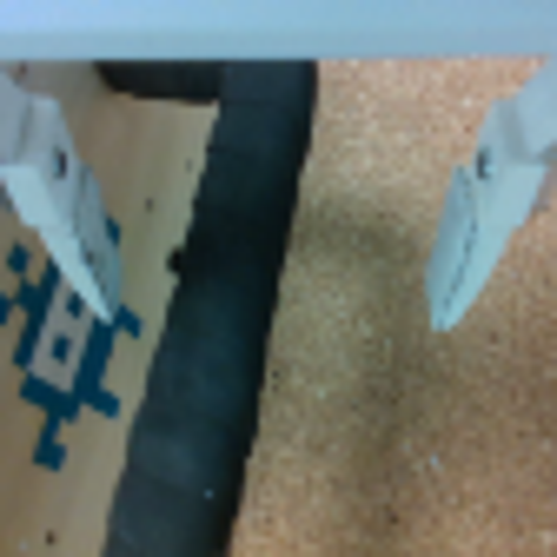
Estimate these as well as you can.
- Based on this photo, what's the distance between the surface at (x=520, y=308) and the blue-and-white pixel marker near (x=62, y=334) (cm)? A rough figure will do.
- 21 cm
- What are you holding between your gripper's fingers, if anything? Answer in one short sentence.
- I'm not holding anything between my fingers.
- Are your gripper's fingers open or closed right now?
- Open
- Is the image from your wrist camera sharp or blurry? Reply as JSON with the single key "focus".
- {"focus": "blurry"}
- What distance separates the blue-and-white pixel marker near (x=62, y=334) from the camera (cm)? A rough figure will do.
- 24 cm
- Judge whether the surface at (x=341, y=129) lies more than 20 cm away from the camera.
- yes
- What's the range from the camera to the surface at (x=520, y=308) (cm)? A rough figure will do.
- 33 cm
